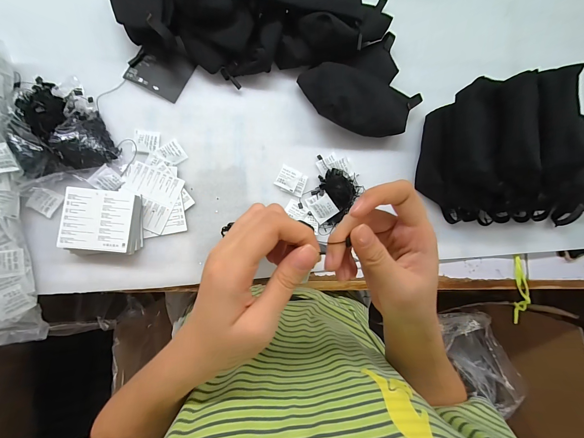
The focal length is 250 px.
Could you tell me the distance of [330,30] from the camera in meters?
0.423

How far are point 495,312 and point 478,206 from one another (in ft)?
2.036

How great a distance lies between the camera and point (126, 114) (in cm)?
44.0

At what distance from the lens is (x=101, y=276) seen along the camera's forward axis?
1.342 feet

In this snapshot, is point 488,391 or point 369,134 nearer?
point 369,134

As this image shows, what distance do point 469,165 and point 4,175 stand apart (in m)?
0.710

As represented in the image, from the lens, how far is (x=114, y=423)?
0.787 ft

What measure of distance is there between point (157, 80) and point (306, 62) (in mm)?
271

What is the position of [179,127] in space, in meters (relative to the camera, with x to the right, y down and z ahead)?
(-0.201, -0.164, 0.451)

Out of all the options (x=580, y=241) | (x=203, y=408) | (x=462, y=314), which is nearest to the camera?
(x=203, y=408)

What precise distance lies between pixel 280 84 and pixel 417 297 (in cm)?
44.5

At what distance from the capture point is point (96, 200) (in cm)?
39.0

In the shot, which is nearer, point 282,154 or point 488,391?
point 282,154

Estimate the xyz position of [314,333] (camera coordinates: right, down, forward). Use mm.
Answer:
(27, 141, 310)

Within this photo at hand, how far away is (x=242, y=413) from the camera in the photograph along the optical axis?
7.77 inches

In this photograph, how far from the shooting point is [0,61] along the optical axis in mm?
400

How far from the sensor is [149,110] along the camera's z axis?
1.465 ft

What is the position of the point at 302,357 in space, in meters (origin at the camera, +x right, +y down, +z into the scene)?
(0.011, 0.147, 0.267)

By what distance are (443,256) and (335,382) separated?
0.373 metres

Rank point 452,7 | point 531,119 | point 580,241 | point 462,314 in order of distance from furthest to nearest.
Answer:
point 462,314, point 452,7, point 580,241, point 531,119

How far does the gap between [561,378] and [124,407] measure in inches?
43.52

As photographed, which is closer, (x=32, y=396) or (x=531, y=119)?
(x=531, y=119)

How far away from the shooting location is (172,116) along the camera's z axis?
0.450 metres
